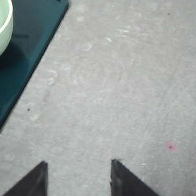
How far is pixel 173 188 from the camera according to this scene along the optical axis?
0.272 meters

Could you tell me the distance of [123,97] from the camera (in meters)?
0.332

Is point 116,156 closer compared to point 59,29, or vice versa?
point 116,156

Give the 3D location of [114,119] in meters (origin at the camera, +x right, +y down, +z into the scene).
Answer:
(0.017, 0.023, 0.315)

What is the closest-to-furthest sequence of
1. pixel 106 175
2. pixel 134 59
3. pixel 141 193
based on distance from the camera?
pixel 141 193 → pixel 106 175 → pixel 134 59

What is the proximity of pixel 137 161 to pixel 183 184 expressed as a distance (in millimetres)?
45

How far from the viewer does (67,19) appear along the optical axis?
411mm

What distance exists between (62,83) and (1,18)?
0.374ft

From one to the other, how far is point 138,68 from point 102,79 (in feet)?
0.153

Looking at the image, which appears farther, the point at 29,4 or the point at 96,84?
the point at 29,4

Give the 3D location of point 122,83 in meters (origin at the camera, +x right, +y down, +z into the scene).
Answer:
(0.029, -0.017, 0.343)

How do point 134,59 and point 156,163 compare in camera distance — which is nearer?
point 156,163

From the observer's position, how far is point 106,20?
0.409 metres

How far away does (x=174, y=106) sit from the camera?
323mm

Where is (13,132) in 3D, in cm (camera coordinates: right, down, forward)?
(-9.1, 3.7, 30.6)

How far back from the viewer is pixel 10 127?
30.9cm

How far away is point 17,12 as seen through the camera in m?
0.417

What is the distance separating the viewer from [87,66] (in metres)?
0.359

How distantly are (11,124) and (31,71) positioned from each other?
75 mm

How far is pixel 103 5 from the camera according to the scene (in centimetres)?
42.7

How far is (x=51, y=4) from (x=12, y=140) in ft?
0.730

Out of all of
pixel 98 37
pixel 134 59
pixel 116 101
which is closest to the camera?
pixel 116 101

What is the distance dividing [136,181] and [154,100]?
232mm
